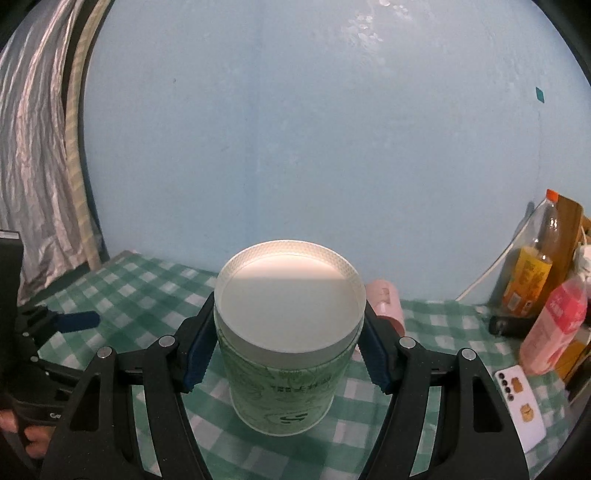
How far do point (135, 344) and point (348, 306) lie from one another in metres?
0.30

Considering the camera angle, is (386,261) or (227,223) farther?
(227,223)

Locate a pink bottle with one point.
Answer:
[554,329]

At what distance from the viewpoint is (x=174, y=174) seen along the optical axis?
0.40 metres

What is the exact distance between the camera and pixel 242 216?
393mm

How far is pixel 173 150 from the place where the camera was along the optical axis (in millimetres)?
377

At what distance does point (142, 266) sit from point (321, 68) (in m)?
0.51

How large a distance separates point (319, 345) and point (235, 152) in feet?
1.14

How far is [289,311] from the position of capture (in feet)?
0.28

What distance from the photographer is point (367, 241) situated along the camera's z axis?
35.9cm

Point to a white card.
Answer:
(521, 406)

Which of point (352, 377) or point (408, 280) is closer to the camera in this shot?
point (352, 377)

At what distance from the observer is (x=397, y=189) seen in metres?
0.32

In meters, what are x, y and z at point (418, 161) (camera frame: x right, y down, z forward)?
(0.201, -0.121, 0.291)

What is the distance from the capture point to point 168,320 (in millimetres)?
300

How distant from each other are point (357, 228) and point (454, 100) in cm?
27.9

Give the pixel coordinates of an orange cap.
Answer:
(552, 195)

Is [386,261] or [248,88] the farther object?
[386,261]

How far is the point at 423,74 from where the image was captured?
0.762ft

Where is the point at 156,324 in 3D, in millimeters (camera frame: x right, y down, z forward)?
(-194, 126, 285)
